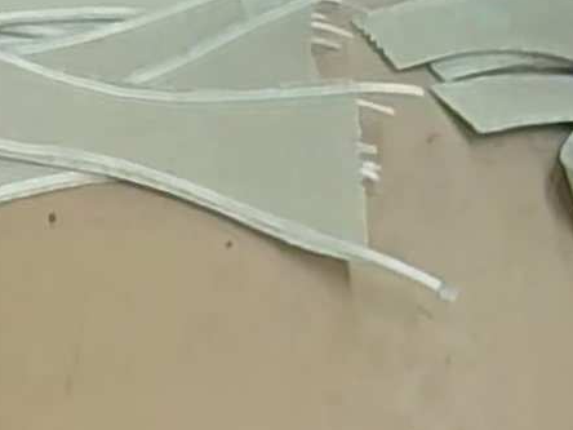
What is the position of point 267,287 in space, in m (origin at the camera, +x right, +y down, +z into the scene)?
(-0.006, 0.023, 0.320)

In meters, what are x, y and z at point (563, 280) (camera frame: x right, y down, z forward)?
(0.091, 0.021, 0.337)

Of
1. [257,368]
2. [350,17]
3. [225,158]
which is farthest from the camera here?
[350,17]

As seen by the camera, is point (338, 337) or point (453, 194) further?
point (453, 194)

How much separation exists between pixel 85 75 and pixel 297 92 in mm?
74

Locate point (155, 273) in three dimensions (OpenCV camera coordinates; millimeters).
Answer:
(-42, 19, 319)

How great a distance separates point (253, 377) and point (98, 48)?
12.8 cm

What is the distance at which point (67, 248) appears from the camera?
12.67 inches

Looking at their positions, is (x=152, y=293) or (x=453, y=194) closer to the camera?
(x=152, y=293)

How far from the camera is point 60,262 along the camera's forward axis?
0.32 metres

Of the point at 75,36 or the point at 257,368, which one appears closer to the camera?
the point at 257,368

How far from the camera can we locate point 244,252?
32.6 centimetres

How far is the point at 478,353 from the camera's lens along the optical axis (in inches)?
12.56

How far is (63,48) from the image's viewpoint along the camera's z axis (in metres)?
0.34

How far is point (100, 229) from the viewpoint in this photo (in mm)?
326

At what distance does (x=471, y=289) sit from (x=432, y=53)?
0.10m

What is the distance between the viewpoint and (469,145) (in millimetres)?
359

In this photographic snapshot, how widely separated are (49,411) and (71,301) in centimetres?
3.6

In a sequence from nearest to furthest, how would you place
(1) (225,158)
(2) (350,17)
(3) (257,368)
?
1. (3) (257,368)
2. (1) (225,158)
3. (2) (350,17)

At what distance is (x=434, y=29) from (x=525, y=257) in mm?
96

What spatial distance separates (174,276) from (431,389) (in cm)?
8.6

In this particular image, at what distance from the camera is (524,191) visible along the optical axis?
351 mm

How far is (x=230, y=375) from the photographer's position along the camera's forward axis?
0.30 metres
